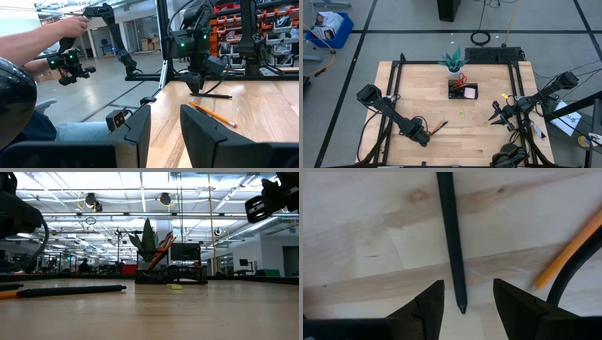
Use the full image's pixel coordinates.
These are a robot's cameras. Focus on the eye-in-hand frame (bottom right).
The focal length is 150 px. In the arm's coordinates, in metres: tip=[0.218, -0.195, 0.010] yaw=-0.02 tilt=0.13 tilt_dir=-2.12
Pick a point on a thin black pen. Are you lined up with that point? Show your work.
Thin black pen: pixel (452, 242)
Where the gripper would land: (467, 266)
Gap right in the picture ≈ -0.012 m
Gap up in the picture ≈ 0.023 m
Picture right, in the arm's axes = (cos(yaw), sin(yaw)) = (cos(-0.02), sin(-0.02)) = (1.000, -0.020)
Picture up, in the arm's axes = (-sin(yaw), cos(yaw)) = (0.020, 1.000)
Move = gap right × picture right + gap up × picture up = -0.012 × (1.000, -0.020) + 0.023 × (0.020, 1.000) = (-0.012, 0.023) m
Target = tip + move = (0.218, -0.195) + (-0.012, 0.023) = (0.206, -0.172) m
Distance to move = √((-0.012)² + 0.023²) = 0.026 m
Lined up (within 0.02 m)? 0.026 ≥ 0.02, so no
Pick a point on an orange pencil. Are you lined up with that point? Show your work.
Orange pencil: pixel (569, 256)
Where the gripper would land: (467, 266)
Gap right in the picture ≈ 0.080 m
Gap up in the picture ≈ 0.014 m
Picture right, in the arm's axes = (cos(yaw), sin(yaw)) = (cos(-0.02), sin(-0.02)) = (1.000, -0.020)
Picture up, in the arm's axes = (-sin(yaw), cos(yaw)) = (0.020, 1.000)
Move = gap right × picture right + gap up × picture up = 0.080 × (1.000, -0.020) + 0.014 × (0.020, 1.000) = (0.080, 0.012) m
Target = tip + move = (0.218, -0.195) + (0.080, 0.012) = (0.298, -0.183) m
Distance to move = √(0.080² + 0.012²) = 0.081 m
Lined up (within 0.02 m)? 0.081 ≥ 0.02, so no
